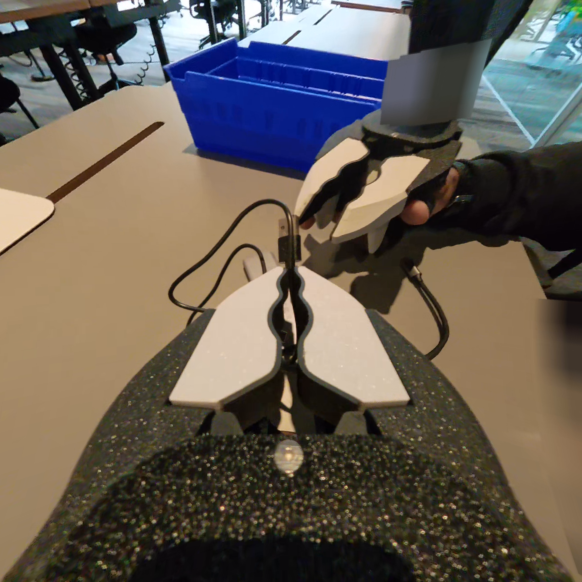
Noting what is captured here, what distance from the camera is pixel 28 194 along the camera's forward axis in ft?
1.027

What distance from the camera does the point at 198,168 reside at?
0.370 meters

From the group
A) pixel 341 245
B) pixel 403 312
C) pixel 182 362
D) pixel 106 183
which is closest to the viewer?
pixel 182 362

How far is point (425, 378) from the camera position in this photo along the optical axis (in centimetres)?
7.1

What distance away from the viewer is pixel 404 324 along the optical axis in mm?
232

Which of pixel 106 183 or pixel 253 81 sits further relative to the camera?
pixel 253 81

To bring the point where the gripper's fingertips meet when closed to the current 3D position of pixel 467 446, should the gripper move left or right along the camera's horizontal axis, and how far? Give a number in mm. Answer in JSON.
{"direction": "right", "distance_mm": 41}

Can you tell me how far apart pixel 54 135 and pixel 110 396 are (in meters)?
0.477

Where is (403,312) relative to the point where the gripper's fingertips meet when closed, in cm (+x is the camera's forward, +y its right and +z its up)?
(9.6, 11.1, -3.1)

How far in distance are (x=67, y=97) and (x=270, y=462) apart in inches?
105.63

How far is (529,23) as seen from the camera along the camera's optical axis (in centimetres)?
354.9

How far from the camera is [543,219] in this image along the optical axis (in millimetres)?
288

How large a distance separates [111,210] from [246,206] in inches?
6.51

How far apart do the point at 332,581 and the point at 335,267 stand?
247mm

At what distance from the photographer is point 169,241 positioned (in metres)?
0.279

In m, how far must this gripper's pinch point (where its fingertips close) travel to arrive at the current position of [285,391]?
0.100

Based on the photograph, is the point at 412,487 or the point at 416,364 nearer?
the point at 412,487

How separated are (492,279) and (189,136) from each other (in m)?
0.502

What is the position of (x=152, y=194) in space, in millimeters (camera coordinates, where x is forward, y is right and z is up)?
(327, -186, 129)

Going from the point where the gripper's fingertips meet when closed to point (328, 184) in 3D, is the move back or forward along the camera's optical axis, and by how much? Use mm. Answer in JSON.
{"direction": "forward", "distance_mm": 29}

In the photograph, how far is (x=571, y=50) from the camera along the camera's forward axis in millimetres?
3170

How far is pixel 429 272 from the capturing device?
0.273 metres

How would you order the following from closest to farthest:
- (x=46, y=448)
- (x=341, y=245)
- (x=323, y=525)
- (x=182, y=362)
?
(x=323, y=525), (x=182, y=362), (x=46, y=448), (x=341, y=245)

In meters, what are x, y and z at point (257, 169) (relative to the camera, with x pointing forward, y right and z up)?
(0.379, -0.052, 0.189)

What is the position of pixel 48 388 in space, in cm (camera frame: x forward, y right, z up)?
(18.3, -18.1, -7.3)

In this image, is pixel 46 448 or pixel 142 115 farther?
pixel 142 115

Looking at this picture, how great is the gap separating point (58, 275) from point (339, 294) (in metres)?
0.288
